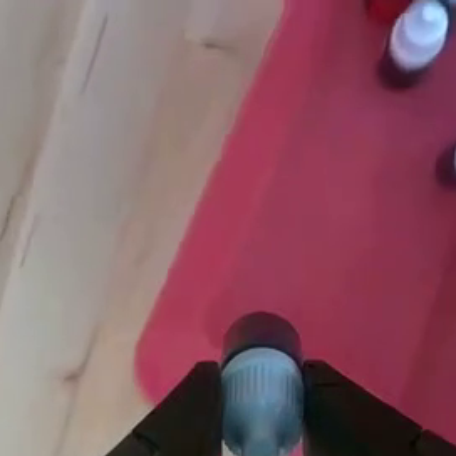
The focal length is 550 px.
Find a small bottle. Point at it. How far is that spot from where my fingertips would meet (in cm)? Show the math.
Where the fingertips would meet: at (271, 393), depth ≈ 10.9 cm
Small bottle: at (419, 27), depth ≈ 17.5 cm
Ahead = object depth − fingertip depth = 17.5 − 10.9 = 6.6 cm
Right of the fingertips ≈ 5.5 cm
Down from the fingertips ≈ -10.7 cm
Distance = √(ahead² + right² + down²) = √(6.6² + 5.5² + (-10.7)²) = 13.7 cm
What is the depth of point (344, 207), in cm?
22.4
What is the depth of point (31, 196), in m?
0.241
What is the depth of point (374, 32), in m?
0.218
